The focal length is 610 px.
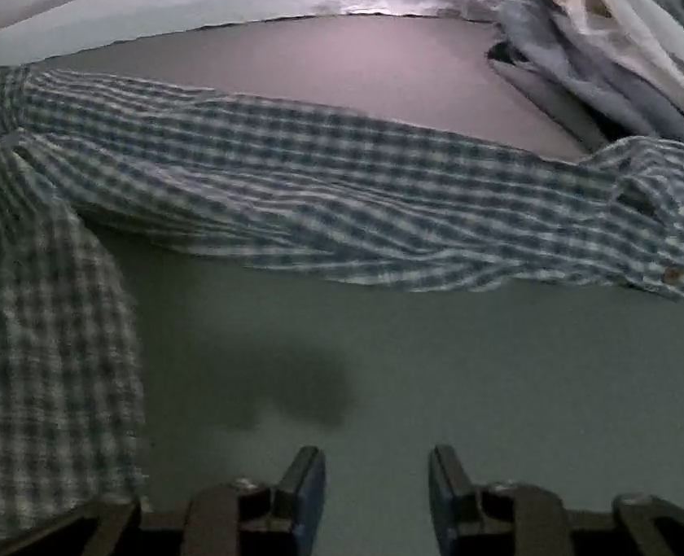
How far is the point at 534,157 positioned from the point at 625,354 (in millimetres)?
98

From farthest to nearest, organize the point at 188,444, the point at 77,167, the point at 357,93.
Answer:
the point at 357,93, the point at 77,167, the point at 188,444

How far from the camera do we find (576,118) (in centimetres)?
37.7

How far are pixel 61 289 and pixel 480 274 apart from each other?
0.187 metres

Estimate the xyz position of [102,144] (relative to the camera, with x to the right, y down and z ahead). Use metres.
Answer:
(-0.140, -0.078, 0.327)

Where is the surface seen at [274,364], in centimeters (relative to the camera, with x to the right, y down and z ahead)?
(-2.7, 3.4, 23.9)

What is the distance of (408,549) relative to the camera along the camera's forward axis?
18.4 centimetres

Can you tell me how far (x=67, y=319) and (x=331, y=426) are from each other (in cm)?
11.8

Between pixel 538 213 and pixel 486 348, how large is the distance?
0.213 ft

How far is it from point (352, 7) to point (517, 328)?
0.417 m

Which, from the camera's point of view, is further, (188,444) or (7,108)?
(7,108)

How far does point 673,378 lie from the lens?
0.786ft

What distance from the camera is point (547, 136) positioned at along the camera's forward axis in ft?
1.268

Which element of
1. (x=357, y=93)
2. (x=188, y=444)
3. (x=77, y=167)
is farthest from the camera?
(x=357, y=93)

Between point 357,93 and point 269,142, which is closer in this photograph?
point 269,142

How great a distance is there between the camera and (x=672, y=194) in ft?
0.807

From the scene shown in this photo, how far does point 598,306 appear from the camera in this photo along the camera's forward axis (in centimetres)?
26.9

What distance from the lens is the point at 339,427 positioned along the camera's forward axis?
218 mm

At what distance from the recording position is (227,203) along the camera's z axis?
28.1cm

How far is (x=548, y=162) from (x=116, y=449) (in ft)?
0.693

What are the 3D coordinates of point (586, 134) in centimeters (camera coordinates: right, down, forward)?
(16.1, -9.7, 37.2)

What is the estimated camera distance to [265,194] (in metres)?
0.285

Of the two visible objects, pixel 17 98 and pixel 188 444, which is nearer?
pixel 188 444
